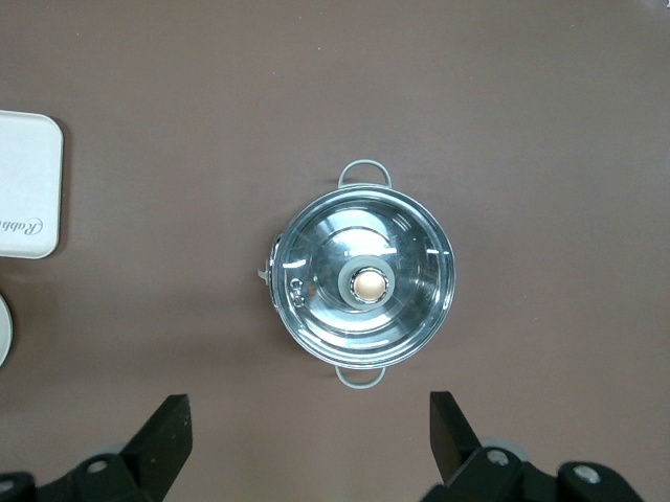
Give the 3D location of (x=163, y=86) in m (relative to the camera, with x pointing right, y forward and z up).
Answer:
(-0.268, 0.620, 0.257)

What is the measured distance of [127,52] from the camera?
61.4 cm

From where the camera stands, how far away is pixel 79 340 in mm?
641

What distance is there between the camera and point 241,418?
2.185ft

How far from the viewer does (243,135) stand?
633 mm

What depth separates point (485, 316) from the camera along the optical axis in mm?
677

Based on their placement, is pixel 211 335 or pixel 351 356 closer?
pixel 351 356

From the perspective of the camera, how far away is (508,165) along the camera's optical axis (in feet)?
2.166

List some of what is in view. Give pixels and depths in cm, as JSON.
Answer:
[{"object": "pot", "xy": [363, 275], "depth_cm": 47.9}]

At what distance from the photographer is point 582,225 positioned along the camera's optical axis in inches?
26.57

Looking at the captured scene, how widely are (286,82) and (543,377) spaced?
0.651 metres

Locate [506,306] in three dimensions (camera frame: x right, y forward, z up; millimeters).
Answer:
(283, 678, -91)

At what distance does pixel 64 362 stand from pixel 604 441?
0.923 metres

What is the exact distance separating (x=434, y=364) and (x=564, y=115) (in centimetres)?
46.4

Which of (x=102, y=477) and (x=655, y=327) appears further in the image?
(x=655, y=327)

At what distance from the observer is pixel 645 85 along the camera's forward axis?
26.08 inches

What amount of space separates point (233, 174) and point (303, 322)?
26.5cm

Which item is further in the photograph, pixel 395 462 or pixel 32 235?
pixel 395 462
